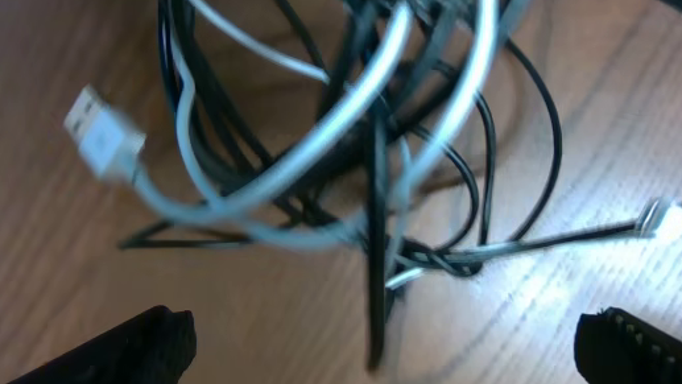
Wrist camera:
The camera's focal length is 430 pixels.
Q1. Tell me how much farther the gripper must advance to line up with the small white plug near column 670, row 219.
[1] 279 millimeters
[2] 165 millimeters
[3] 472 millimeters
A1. [2] 165 millimeters

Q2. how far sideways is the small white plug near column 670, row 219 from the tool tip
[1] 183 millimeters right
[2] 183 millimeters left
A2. [1] 183 millimeters right

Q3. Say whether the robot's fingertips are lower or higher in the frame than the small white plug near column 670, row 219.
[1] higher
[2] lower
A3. [2] lower

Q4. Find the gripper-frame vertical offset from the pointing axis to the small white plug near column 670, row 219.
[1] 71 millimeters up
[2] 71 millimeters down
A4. [2] 71 millimeters down

